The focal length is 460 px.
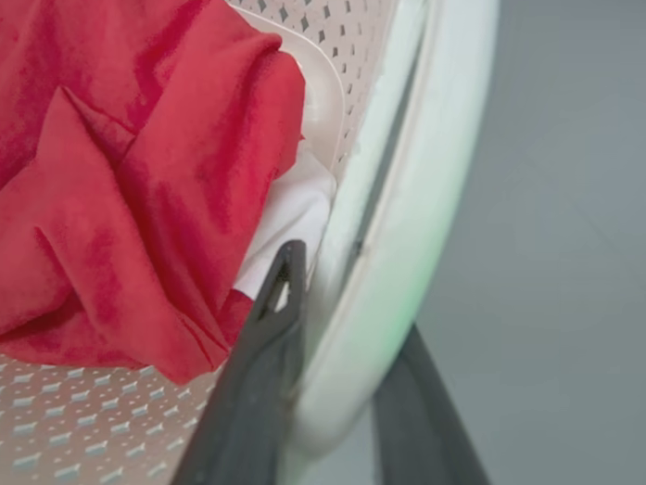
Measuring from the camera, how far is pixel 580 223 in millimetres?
263

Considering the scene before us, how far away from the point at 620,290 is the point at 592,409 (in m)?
0.069

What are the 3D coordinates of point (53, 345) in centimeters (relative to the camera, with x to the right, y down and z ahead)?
(-12.5, 4.8, 21.1)

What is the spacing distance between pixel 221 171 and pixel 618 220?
22.7 cm

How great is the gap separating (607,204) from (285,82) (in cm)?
19.8

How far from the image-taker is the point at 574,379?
0.258 metres

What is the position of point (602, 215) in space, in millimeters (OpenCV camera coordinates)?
(163, -16, 264)

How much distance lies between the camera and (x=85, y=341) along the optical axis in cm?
21.1

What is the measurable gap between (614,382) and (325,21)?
256mm

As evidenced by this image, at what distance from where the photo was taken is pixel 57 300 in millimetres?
208

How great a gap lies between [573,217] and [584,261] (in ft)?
0.086

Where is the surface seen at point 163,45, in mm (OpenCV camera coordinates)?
(-81, -99, 227)

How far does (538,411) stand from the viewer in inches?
10.07

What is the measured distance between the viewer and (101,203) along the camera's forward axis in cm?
19.8

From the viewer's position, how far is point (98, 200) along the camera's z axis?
0.199 metres

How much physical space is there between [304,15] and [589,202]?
19.4 centimetres

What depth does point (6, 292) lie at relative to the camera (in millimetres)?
203

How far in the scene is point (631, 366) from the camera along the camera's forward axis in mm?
257
